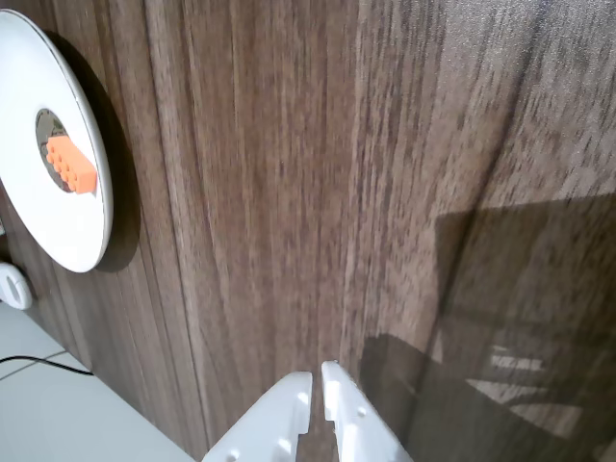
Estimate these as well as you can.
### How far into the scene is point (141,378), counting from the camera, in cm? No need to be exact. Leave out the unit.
31

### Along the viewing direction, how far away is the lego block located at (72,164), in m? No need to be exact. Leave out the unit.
0.21

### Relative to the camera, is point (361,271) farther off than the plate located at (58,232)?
no

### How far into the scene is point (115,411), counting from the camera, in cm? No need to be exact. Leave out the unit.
38

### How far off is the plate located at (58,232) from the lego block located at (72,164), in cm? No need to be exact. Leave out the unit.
9

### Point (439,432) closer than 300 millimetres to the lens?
yes

